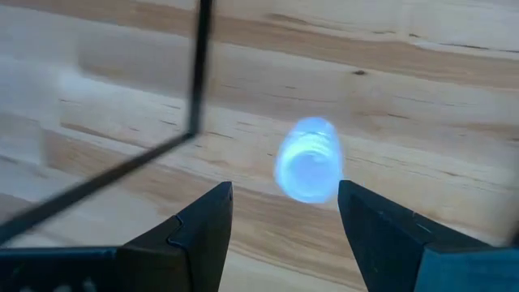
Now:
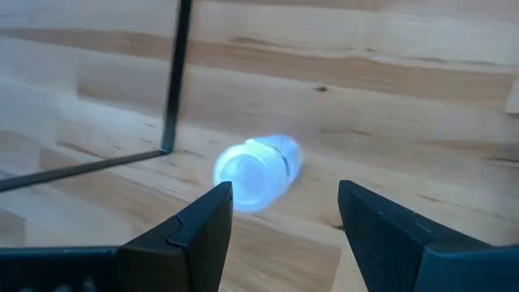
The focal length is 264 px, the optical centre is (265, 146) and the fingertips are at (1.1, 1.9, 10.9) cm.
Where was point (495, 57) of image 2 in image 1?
out of view
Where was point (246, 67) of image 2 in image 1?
[280, 47]
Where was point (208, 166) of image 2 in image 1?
[238, 148]
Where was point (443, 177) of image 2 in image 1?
[467, 155]
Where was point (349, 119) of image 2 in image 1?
[385, 103]
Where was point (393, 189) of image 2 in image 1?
[419, 166]
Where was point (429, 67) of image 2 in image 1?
[470, 55]
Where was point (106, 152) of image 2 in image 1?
[121, 134]
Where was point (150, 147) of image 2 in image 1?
[172, 129]
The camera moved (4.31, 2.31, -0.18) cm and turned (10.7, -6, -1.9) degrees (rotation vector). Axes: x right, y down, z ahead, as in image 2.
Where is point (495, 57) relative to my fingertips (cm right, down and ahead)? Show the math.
In image 1: out of view, so can't triangulate
Depth by eye ≈ 13.6 cm
Right of the camera ≈ 12.0 cm
Down from the camera ≈ -4.6 cm
From the fingertips = (right, down, depth) - fingertips = (12.0, -4.6, 13.6) - (1.1, 1.9, 10.9) = (10.9, -6.5, 2.7) cm
Between the fingers? no
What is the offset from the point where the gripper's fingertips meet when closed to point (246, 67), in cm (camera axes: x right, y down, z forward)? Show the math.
In image 1: (280, 47)
Lens distortion: small
Without the rotation = (280, 47) rotated by (-10.7, 6, 1.9) degrees = (309, 100)
Disparity in x = 309 - 246 = 63 px
Pixels from centre = 309 - 265 = 44 px
Depth = (focal length * move right - pixels from centre * move ahead) / disparity = (264 * 4.31 - 44 * (-0.18)) / 63 = (1137.84 - (-7.92)) / 63 = 1145.76 / 63 = 18.2 cm
Right of the camera = (x - centre x) * depth / focal length = (246 - 265) * 18.2 / 264 = -1.3 cm
Down from the camera = (y - centre y) * depth / focal length = (67 - 146) * 18.2 / 264 = -5.4 cm
From the fingertips = (right, down, depth) - fingertips = (-1.3, -5.4, 18.2) - (1.1, 1.9, 10.9) = (-2.4, -7.3, 7.3) cm
Between the fingers? no
